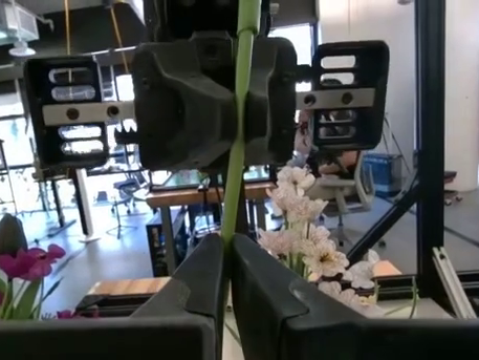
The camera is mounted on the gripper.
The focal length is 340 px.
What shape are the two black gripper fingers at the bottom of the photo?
They are wedge-shaped, narrowing as they reach toward each other in the middle.
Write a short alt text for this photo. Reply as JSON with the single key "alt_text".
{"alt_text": "Black robot gripper fingers and a green stem in a workshop, with white and purple flowers nearby"}
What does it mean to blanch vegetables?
Boil them briefly, then cool them quickly in ice water.
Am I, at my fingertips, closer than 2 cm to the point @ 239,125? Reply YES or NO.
NO
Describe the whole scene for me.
Black gripper fingers meet in the foreground around a tall green stem, with another black mechanical device at the top of the view. Pale flowers stand to the right and purple ones to the left. Behind them is a bright indoor space with tables, a chair and large windows.
